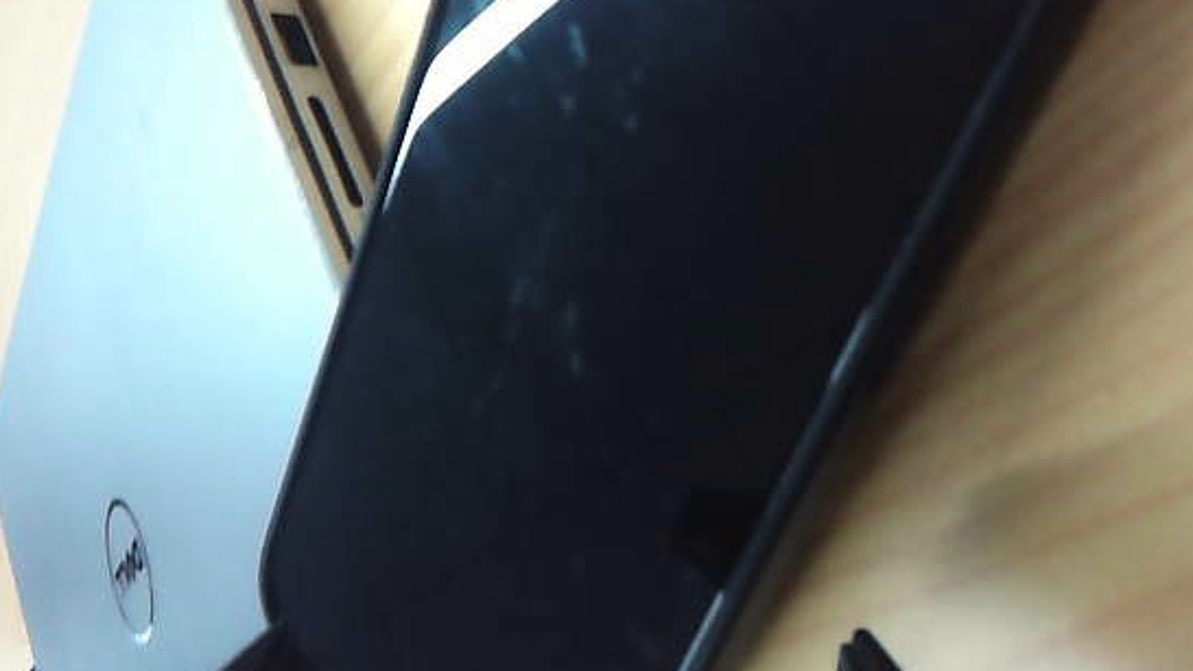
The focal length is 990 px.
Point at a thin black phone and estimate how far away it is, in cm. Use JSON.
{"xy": [759, 5], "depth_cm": 10.3}
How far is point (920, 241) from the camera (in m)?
0.10
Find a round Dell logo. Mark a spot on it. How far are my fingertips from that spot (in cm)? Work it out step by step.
Where the fingertips would meet: pixel (575, 668), depth ~ 9.6 cm
Round Dell logo: pixel (127, 562), depth ~ 28.0 cm
Forward = object depth - fingertip depth = 28.0 - 9.6 = 18.4 cm
Right of the fingertips ~ -14.2 cm
Down from the fingertips ~ 4.2 cm
Total distance = sqrt(forward**2 + right**2 + down**2) = sqrt(18.4**2 + (-14.2)**2 + 4.2**2) = 23.6 cm
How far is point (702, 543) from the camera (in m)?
0.11
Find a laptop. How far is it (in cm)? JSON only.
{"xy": [210, 184], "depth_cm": 20.7}
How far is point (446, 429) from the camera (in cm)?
13.8
